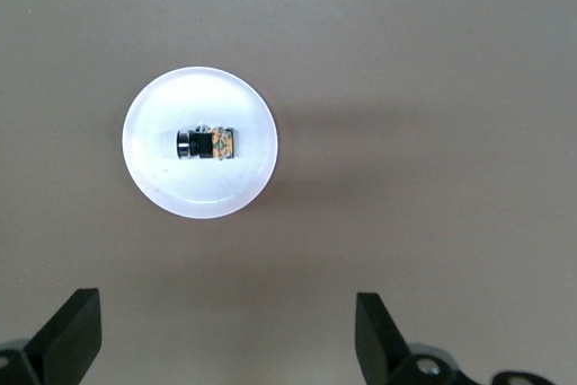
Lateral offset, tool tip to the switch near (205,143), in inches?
2.0 inches to the left.
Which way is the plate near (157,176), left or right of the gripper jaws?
Left.
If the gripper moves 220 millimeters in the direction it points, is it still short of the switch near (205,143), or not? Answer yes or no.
Yes.
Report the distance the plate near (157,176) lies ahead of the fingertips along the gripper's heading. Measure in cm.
Around 37.9 centimeters.
